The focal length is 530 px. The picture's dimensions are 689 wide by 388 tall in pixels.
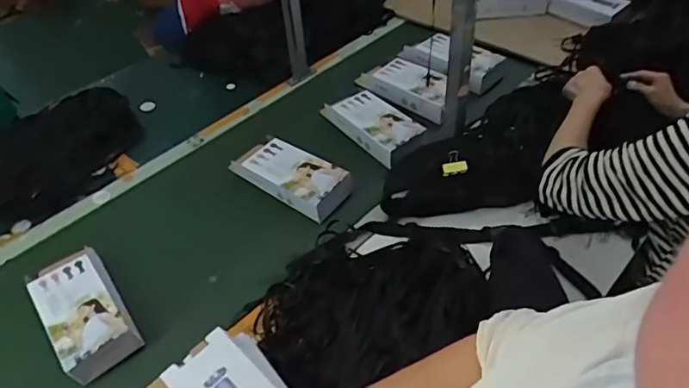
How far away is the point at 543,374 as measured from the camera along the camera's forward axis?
35.0cm

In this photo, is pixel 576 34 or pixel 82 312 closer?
pixel 82 312

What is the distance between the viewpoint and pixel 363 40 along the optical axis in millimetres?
1208

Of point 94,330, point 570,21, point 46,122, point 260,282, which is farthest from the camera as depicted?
point 570,21

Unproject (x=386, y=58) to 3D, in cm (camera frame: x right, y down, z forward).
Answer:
(9.2, -30.0, 117.6)

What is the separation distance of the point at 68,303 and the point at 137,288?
108 millimetres

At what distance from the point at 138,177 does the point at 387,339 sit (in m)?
0.59

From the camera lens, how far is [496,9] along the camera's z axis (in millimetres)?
1277

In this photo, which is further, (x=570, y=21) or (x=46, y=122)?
(x=570, y=21)

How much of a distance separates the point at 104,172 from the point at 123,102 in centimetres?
17.8

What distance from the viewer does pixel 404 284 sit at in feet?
2.53

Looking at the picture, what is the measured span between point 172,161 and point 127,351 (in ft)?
1.32

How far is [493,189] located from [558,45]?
1.650ft

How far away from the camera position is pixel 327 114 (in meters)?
1.06

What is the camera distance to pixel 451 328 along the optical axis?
714 mm

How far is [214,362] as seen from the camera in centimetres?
66.7

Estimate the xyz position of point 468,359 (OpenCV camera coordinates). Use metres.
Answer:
(0.104, 0.139, 0.449)

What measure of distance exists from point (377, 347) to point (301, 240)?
27.7 cm

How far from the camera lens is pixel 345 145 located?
107.5 cm

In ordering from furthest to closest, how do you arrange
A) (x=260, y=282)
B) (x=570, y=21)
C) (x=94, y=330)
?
(x=570, y=21)
(x=260, y=282)
(x=94, y=330)

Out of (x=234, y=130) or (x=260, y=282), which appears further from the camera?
(x=234, y=130)

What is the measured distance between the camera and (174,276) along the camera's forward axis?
85.3cm

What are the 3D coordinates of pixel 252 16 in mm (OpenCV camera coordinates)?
(-219, -423, 1272)
